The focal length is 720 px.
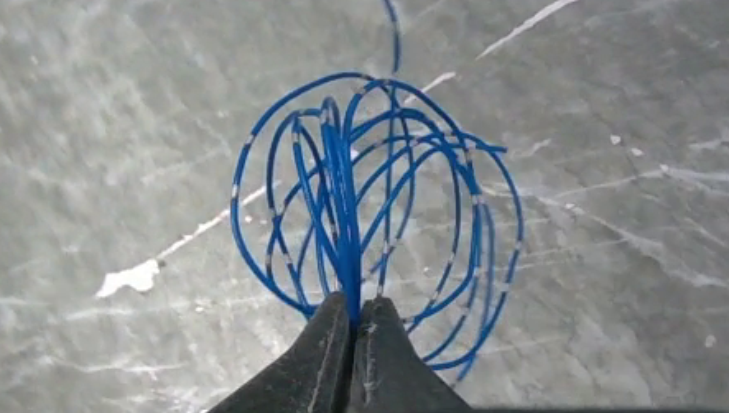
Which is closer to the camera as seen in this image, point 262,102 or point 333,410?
point 333,410

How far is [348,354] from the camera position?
0.356ft

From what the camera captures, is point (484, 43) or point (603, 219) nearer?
point (603, 219)

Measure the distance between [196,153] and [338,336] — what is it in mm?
278

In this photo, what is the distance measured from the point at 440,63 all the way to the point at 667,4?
106 millimetres

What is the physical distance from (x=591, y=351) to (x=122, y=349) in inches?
8.96

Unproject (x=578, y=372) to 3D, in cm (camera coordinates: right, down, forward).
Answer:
(9.0, 7.0, 29.4)

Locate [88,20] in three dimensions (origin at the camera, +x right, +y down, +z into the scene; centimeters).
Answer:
(-15.9, -10.7, 41.7)

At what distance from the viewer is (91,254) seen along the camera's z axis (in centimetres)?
38.1

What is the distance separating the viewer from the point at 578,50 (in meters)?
0.325

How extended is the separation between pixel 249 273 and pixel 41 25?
0.208 meters

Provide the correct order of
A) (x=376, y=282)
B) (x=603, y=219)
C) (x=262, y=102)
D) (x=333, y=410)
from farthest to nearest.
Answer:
1. (x=262, y=102)
2. (x=376, y=282)
3. (x=603, y=219)
4. (x=333, y=410)

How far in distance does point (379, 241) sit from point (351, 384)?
0.769 feet

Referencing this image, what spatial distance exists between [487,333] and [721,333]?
0.310 ft

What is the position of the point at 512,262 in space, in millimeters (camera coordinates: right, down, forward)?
(66, 25, 313)

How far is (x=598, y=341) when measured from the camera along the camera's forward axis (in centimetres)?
29.5

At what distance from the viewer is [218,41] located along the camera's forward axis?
386 mm

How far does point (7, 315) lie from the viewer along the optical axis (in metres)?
0.389

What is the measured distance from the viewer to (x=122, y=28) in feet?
1.338

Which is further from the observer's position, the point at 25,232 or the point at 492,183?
the point at 25,232

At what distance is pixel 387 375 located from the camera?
0.096 metres

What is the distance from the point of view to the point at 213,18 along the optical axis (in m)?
0.391

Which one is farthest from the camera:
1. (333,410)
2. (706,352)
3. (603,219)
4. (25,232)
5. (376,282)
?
(25,232)
